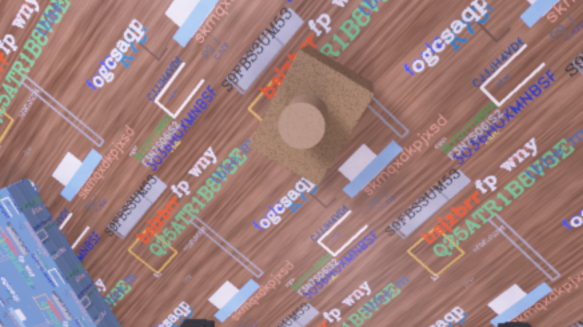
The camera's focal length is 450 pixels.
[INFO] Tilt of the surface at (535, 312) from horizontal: 0 deg
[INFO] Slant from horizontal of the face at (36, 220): 89 deg
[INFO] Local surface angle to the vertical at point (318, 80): 90 deg
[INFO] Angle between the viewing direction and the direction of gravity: 19 deg
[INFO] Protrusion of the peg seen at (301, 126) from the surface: 3.1cm
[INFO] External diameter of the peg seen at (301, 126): 2.5cm
